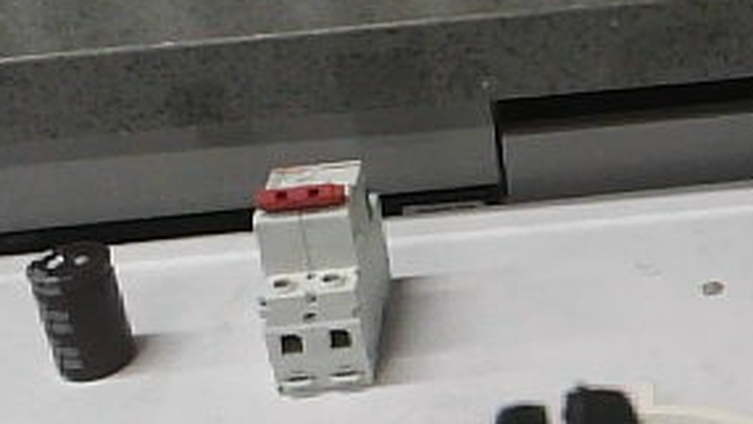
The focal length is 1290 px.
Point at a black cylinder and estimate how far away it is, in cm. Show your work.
Position in the image: (72, 280)
Opposite edges: (62, 246), (102, 374)
Size in pixels = √((102 - 62)² + (374 - 246)²) = 134 px
Physical size ≈ 5.2 cm
Depth = focal length · physical size / size in pixels = 1290 · 5.2 / 134 = 50.1 cm
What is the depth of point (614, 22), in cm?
54.7
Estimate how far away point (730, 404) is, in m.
0.447
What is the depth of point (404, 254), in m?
0.568
